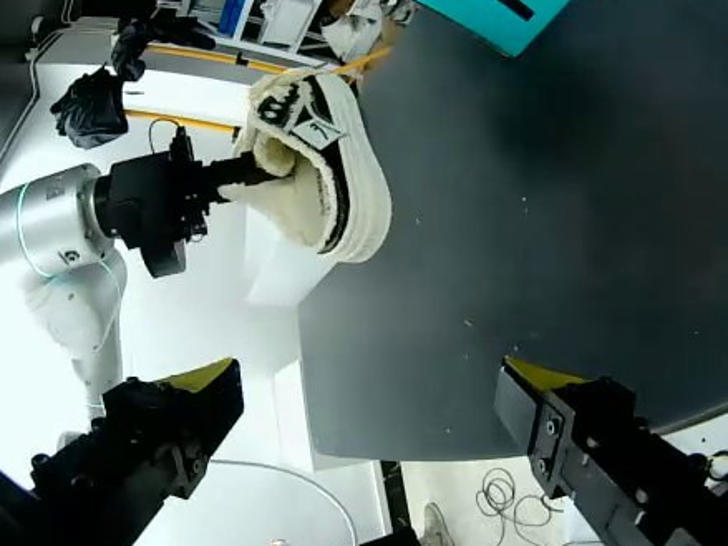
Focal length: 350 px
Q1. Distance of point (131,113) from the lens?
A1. About 126.7 centimetres from the camera.

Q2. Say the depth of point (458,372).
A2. Approximately 38.8 centimetres.

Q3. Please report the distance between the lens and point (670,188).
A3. 18.2 centimetres from the camera.

